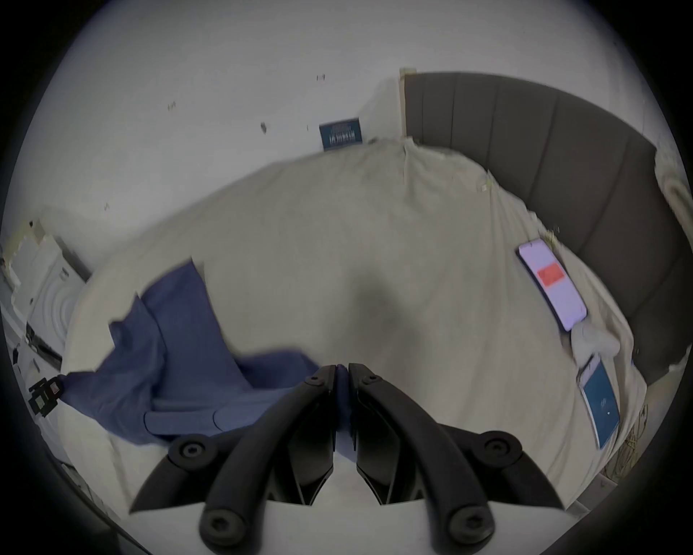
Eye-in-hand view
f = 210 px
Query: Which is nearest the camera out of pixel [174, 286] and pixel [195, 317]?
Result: pixel [195, 317]
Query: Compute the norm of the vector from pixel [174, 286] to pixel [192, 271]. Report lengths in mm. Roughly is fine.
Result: 51 millimetres
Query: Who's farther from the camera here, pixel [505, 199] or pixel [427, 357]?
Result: pixel [505, 199]
